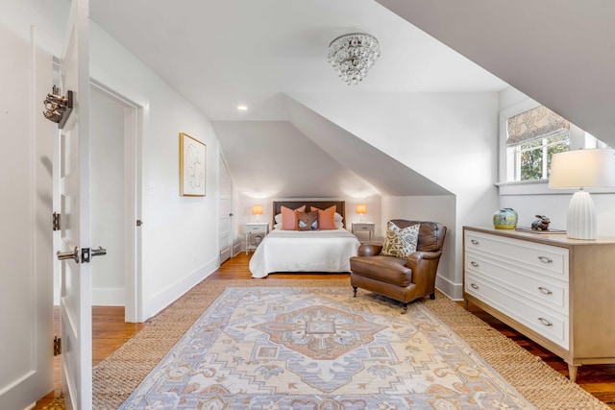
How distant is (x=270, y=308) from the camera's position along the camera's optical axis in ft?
8.74

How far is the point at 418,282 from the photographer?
2654 mm

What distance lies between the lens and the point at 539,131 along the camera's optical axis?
252 centimetres

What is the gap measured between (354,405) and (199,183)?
3080 mm

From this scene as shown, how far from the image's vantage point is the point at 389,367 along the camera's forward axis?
1.72m

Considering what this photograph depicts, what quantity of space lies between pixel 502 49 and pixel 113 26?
2.46 metres

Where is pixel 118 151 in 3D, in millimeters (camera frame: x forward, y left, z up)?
(2740, 1999, 570)

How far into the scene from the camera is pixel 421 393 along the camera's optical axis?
4.91 feet

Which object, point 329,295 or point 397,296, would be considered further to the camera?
point 329,295

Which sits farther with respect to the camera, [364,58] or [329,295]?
[329,295]

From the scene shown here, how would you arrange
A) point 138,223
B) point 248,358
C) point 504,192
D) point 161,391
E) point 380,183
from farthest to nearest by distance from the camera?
point 380,183 → point 504,192 → point 138,223 → point 248,358 → point 161,391

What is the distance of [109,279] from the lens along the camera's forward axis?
2.77 meters

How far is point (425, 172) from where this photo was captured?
10.0 feet

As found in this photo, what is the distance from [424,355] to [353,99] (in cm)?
269

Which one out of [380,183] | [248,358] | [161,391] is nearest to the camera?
[161,391]

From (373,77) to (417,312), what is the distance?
2.46 metres

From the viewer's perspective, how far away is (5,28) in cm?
128

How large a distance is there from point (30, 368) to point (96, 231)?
1.69 metres

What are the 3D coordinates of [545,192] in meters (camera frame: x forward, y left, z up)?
(2.40, -2.20, 0.12)

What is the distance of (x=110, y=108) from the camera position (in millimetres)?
2717

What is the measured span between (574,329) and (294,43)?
9.05ft

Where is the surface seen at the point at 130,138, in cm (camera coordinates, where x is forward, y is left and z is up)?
(237, 162, 61)

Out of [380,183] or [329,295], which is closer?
[329,295]
